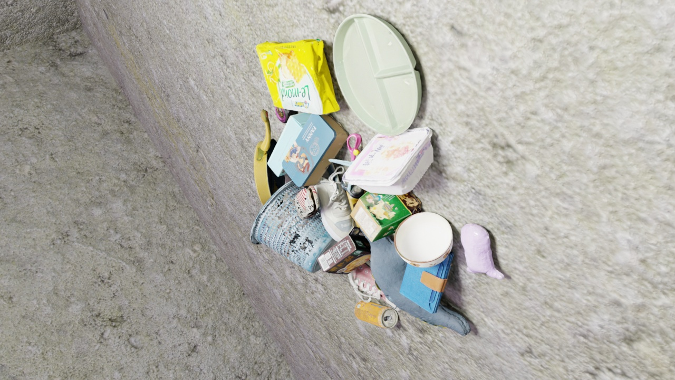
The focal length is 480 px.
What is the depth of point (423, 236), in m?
0.92
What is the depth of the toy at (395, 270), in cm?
110.5
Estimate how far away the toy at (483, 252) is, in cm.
87.7
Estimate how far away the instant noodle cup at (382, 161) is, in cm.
90.6
